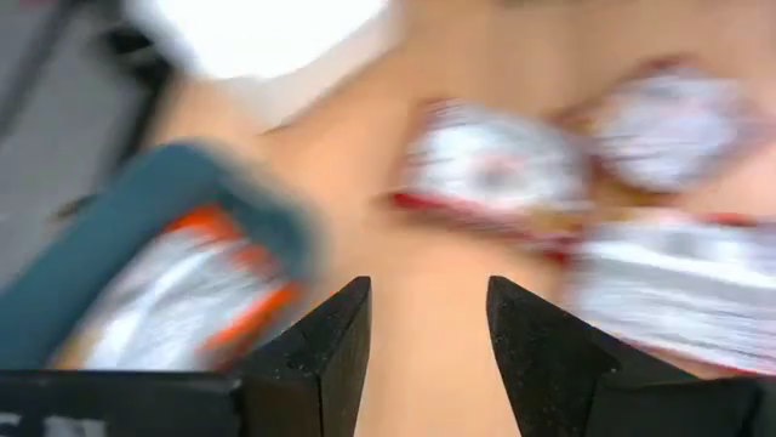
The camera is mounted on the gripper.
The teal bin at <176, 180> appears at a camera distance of 28.1 cm.
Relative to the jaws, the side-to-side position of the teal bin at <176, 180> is 16.6 cm to the left.
